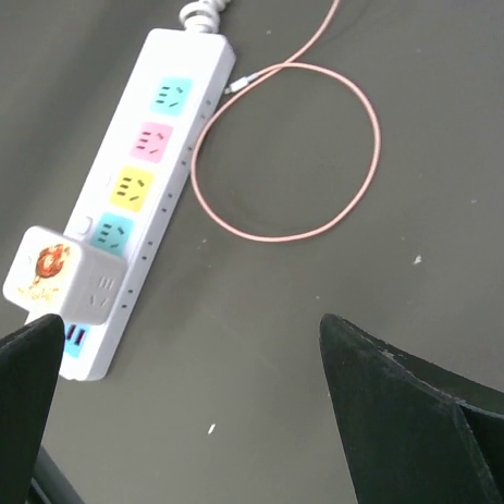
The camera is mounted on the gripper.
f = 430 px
1. If the image were flipped top to bottom before planning, on which side, right or left, would the small white adapter located at (68, 278) appear?
left
2. In the camera's view, which direction should the gripper travel to get farther from the power strip located at (140, 169), right or left?
right
3. Is the small white adapter located at (68, 278) inside a full-height crop that spans from the image's right edge to the gripper?
no
